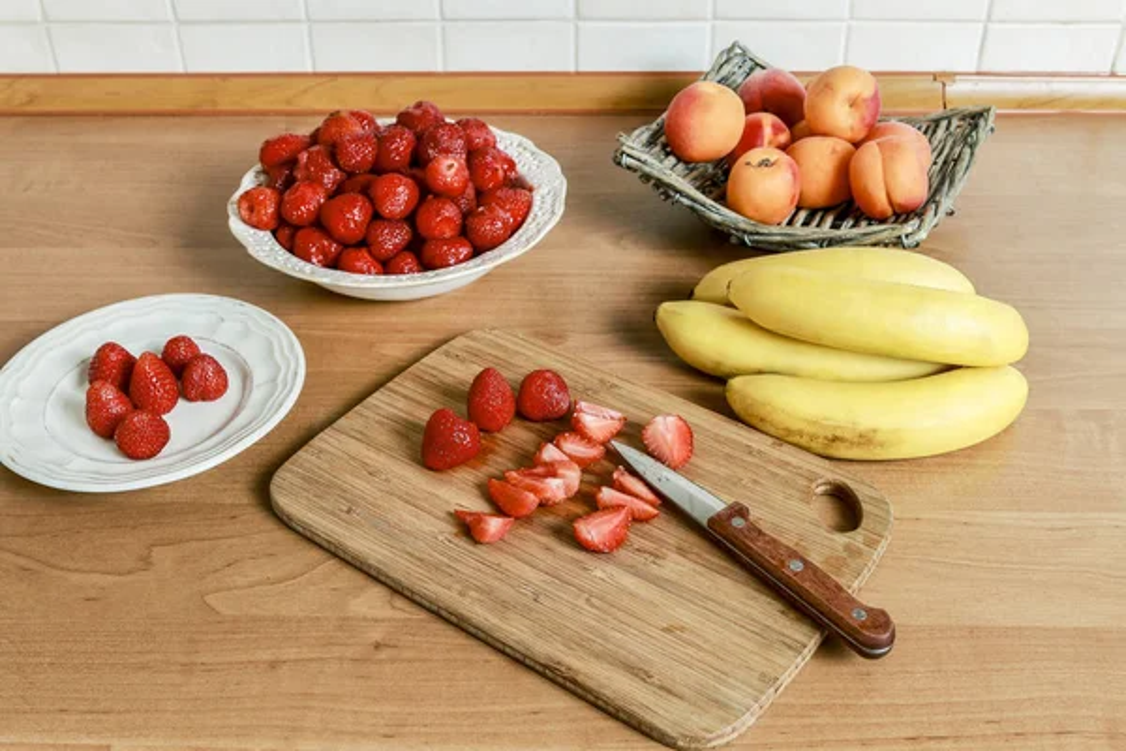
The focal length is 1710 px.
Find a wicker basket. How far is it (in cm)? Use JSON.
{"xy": [806, 222], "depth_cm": 116.2}
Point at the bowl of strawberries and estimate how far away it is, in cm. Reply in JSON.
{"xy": [396, 203], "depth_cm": 107.2}
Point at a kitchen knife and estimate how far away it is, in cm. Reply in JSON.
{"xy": [772, 558], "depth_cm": 87.9}
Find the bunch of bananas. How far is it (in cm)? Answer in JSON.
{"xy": [856, 350], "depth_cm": 97.7}
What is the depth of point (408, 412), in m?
1.00
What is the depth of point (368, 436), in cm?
98.4
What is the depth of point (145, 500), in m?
0.96
